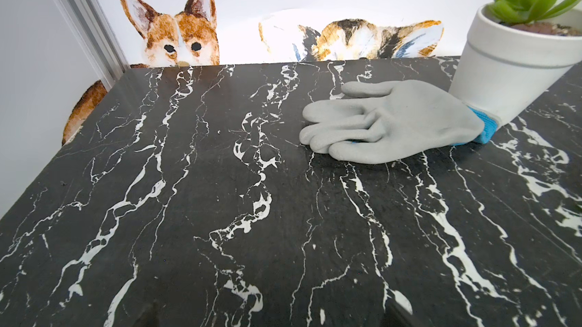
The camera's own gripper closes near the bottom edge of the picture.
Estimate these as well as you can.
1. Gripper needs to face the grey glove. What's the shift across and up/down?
Right by 13.3 cm, then up by 4.3 cm.
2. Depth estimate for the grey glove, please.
22.5 cm.
